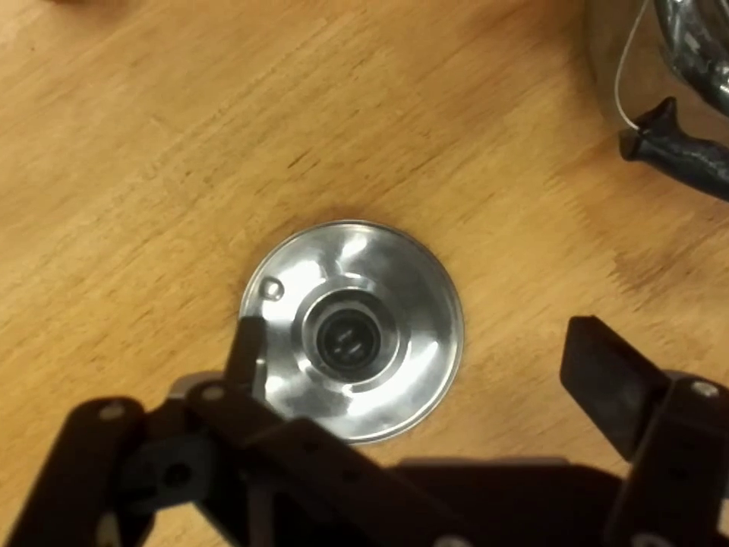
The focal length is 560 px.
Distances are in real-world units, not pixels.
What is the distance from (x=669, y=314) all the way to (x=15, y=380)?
28.8 cm

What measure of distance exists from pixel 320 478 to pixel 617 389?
0.291 ft

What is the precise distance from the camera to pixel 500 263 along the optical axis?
0.246 metres

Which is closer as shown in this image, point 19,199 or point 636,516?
point 636,516

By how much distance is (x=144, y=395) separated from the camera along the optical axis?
24.1cm

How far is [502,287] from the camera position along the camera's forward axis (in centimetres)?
24.7

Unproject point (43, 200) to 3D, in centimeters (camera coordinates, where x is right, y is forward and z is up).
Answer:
(-14.0, 23.4, 3.2)

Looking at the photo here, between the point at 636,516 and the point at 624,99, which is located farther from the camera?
the point at 624,99

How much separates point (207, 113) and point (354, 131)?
0.064m

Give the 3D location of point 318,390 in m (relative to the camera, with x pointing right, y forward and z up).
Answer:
(-0.019, 0.232, -0.049)

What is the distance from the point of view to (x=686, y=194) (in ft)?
0.818

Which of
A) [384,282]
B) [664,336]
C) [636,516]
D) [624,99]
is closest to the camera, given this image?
[636,516]

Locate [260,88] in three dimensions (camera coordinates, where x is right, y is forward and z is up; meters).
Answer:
(-0.045, 0.237, 0.079)

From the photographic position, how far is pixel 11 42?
230 mm

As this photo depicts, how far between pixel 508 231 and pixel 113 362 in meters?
0.182

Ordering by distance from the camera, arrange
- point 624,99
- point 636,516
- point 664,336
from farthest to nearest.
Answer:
1. point 664,336
2. point 624,99
3. point 636,516

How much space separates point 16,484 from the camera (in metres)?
0.239

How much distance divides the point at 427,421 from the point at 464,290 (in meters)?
0.060

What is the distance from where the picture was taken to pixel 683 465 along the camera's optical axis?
0.091 m

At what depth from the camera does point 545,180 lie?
0.806 ft

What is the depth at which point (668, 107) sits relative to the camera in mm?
182

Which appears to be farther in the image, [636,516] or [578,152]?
[578,152]

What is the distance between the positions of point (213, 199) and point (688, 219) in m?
0.204
